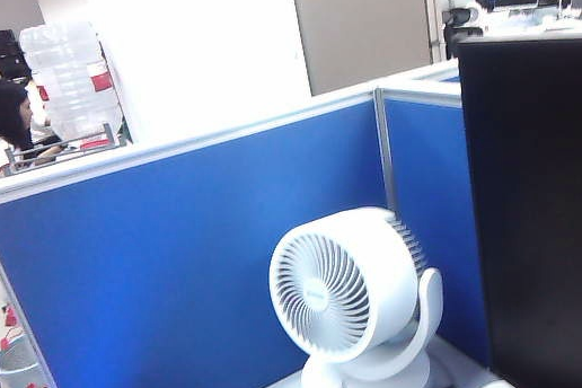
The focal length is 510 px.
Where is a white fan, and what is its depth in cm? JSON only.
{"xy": [355, 294], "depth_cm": 64.4}
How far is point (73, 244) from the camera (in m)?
0.636
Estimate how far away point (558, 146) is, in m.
0.378
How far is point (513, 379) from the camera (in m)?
0.546
